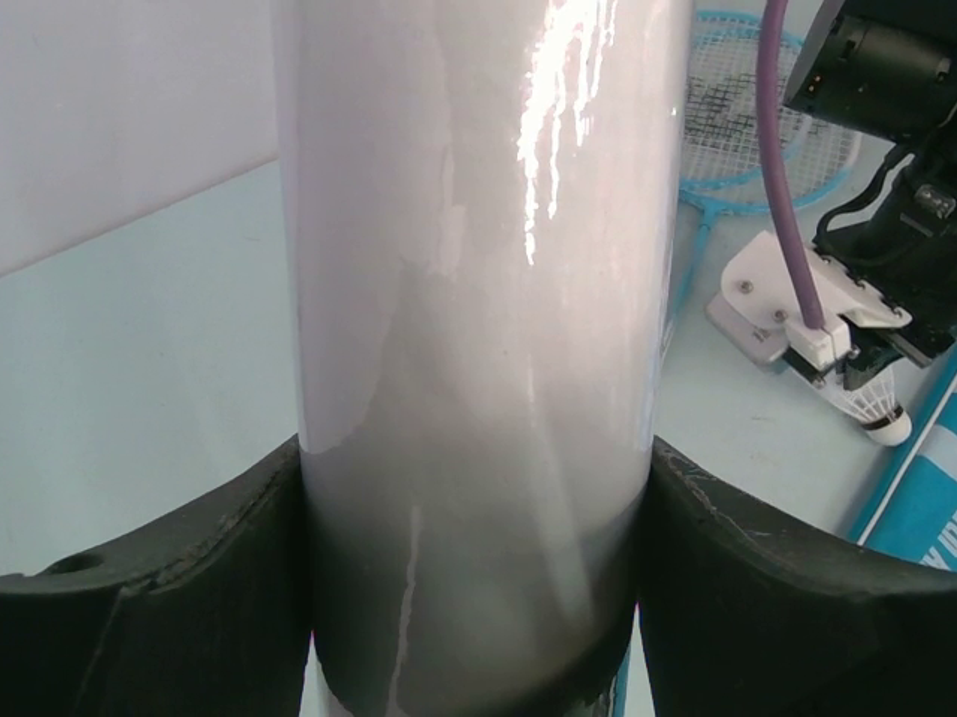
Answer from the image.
If this photo were mirrored horizontally, would the long white tube appear to the right or left of the white shuttlecock?
right
Rotating the image by a half turn, which half holds the white shuttlecock, right or left?
left
If y increases upward from the bottom of the image, is the y of the long white tube minus the y of the white shuttlecock negative or positive?
positive
Consider two claims. First: the white shuttlecock is farther from the lens than the long white tube. Second: the long white tube is farther from the lens than the white shuttlecock. Which one is wrong, the second claim or the first claim?
the second claim
